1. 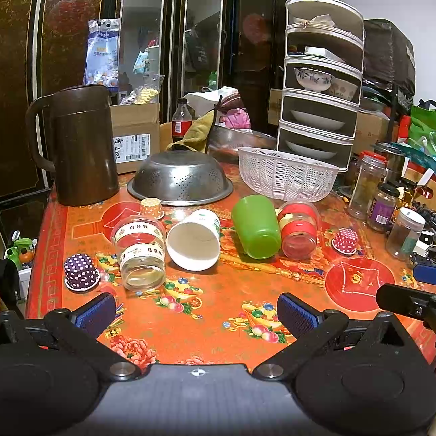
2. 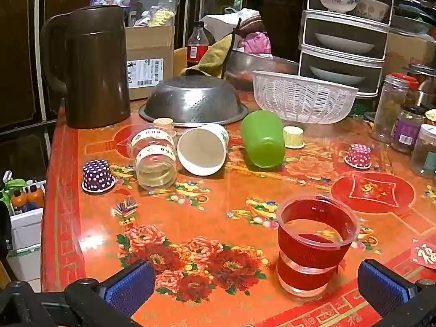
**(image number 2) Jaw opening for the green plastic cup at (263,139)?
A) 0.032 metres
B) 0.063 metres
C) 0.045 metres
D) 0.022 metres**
B)

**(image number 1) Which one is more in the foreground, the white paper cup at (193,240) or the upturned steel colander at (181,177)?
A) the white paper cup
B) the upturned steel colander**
A)

